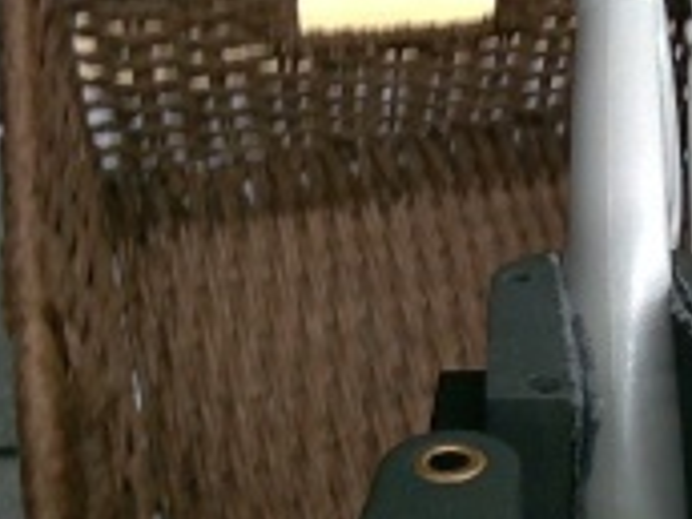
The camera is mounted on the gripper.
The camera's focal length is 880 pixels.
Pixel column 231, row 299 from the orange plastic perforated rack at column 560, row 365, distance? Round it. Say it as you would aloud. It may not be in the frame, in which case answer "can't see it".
can't see it

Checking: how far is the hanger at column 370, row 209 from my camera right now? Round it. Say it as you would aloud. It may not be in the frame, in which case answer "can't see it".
can't see it

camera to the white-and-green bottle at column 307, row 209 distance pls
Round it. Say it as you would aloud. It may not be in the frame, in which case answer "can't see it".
can't see it

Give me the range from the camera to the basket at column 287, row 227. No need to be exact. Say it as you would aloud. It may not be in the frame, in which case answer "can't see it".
three hundred seventy-four millimetres

